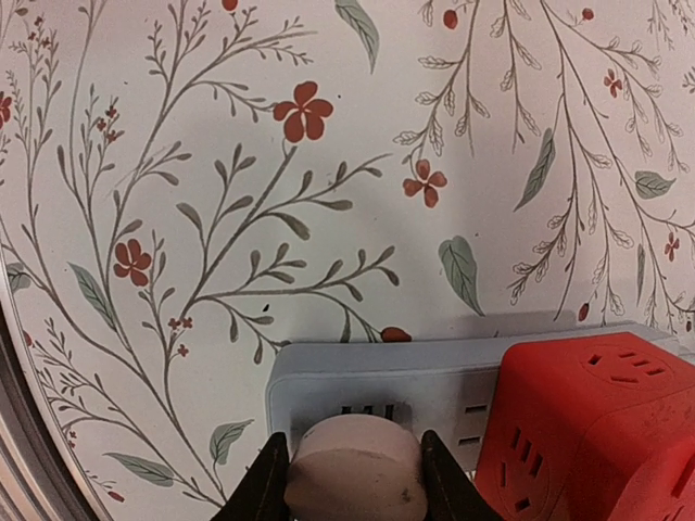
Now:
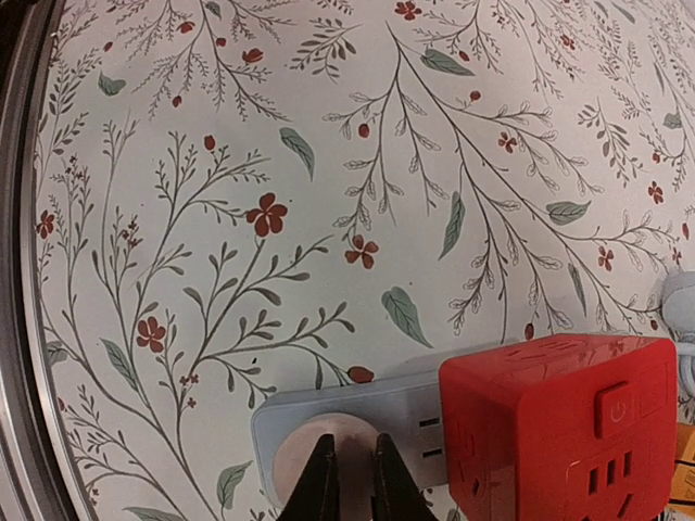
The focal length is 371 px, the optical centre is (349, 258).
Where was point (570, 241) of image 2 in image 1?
[647, 219]
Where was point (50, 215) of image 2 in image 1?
[7, 97]
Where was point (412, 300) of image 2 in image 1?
[473, 255]
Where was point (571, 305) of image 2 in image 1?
[629, 291]
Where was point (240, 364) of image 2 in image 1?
[247, 310]
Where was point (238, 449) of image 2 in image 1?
[237, 406]
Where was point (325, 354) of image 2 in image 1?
[357, 308]
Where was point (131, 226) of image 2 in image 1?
[110, 112]
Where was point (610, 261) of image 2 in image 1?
[675, 250]
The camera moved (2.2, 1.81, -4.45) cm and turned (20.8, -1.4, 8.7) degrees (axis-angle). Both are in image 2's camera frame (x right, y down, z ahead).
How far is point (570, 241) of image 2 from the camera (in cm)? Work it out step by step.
Same point in image 1: (647, 219)
Lens distortion: too large to triangulate
Depth by eye ≈ 17.6 cm
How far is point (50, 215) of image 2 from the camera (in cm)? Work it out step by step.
Same point in image 1: (7, 97)
Lens distortion: too large to triangulate
Depth by eye ≈ 15.6 cm
